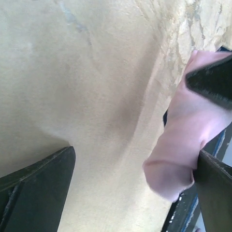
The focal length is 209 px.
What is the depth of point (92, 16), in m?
0.133
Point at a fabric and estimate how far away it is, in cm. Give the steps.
Position in the image: (186, 125)
Edges: (168, 112), (217, 134)
Span in the image = sqrt((217 - 168)**2 + (134 - 112)**2) = 54 px
Physical span ~ 3.7 cm
Depth = focal length * physical span / span in the image = 209 * 3.7 / 54 = 14.3 cm
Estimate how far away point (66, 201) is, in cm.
16.6
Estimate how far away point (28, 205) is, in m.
0.087
